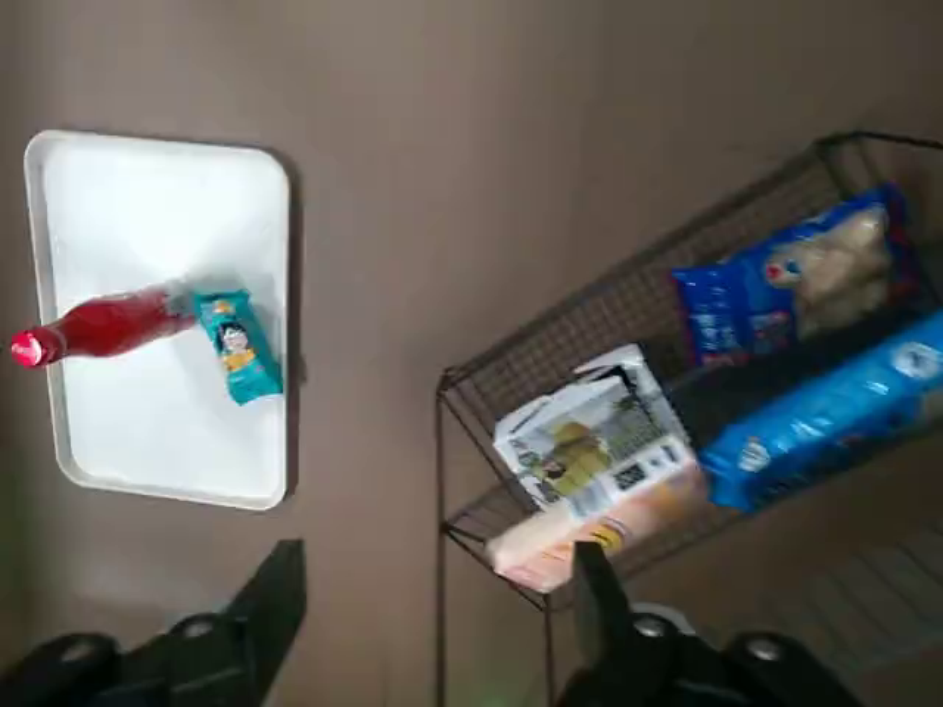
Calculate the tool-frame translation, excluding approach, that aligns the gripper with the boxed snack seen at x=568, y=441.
You'd move 9.3cm to the right and 6.5cm down.
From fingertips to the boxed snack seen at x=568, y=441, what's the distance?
37.6cm, roughly.
